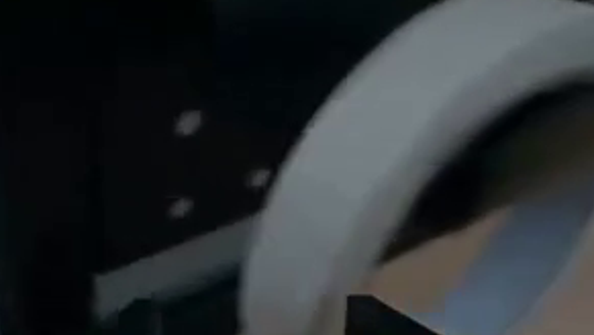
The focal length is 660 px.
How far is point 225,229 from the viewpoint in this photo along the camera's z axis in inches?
8.97

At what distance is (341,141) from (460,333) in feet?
0.29

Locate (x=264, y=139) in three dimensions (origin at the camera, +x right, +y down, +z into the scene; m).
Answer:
(-0.011, -0.009, 0.212)

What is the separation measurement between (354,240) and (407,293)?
17.9 cm

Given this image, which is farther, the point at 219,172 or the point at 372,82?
the point at 219,172

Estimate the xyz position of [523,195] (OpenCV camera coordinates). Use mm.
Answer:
(40, 5, 127)

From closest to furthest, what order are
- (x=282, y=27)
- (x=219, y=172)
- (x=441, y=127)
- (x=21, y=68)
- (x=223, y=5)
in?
(x=441, y=127), (x=21, y=68), (x=223, y=5), (x=282, y=27), (x=219, y=172)

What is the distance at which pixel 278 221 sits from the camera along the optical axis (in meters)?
0.11

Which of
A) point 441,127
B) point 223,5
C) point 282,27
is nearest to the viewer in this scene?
point 441,127

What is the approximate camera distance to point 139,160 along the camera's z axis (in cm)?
17.9

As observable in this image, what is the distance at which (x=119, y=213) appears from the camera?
185mm

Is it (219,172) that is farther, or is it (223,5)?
(219,172)

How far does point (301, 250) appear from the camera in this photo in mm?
111

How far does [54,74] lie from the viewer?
0.14m

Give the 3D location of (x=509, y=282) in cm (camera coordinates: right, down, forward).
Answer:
(5.4, 3.0, 17.9)

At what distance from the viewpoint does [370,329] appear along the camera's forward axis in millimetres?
93

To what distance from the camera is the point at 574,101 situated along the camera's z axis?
0.405 feet

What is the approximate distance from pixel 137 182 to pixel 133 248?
2.6cm

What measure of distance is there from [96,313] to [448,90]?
142 millimetres

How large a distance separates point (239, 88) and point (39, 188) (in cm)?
6.3

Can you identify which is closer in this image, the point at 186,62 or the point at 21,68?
the point at 21,68

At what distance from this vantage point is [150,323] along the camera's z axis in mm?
91
